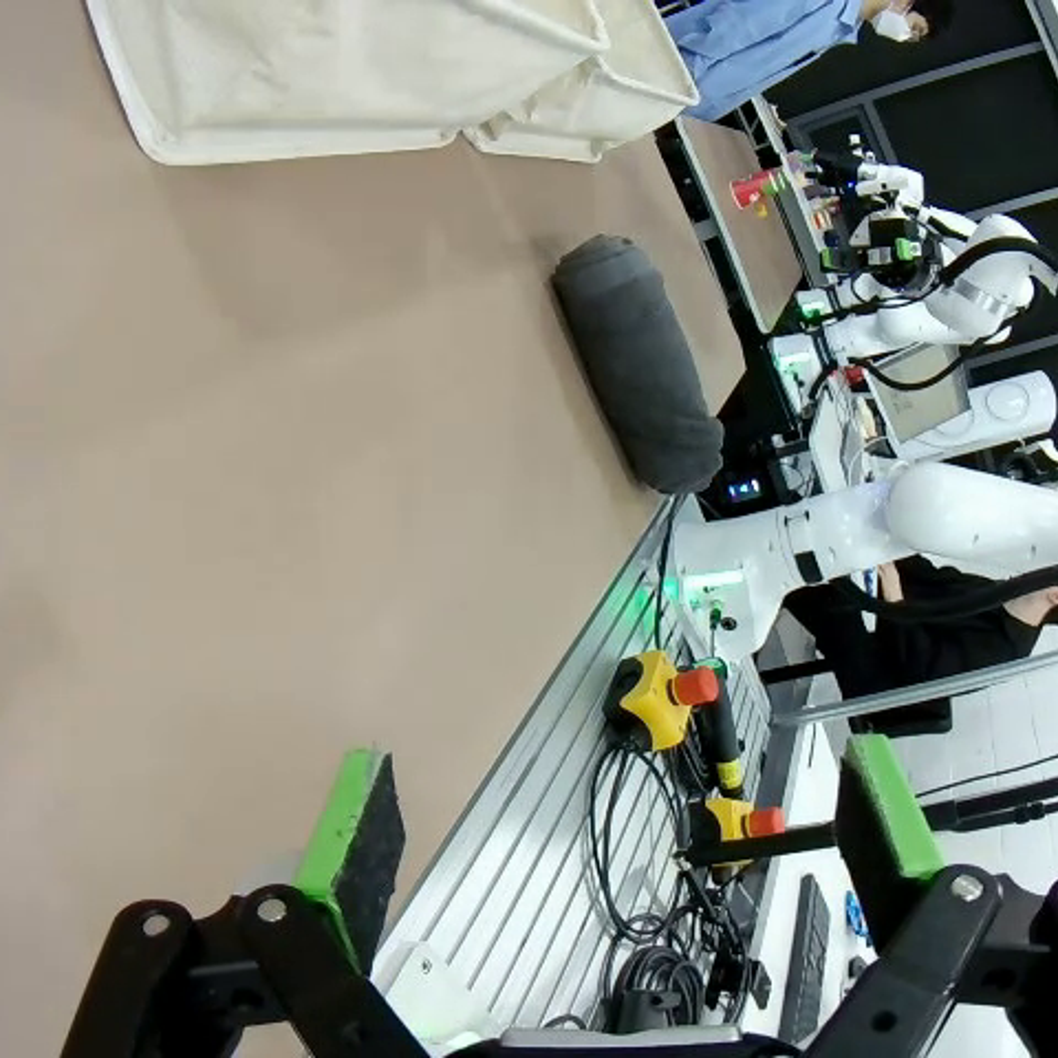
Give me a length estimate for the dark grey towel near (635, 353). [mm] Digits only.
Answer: 212
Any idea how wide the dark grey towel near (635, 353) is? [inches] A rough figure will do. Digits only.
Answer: 3
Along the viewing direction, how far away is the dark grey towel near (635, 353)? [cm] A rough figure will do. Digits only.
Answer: 59
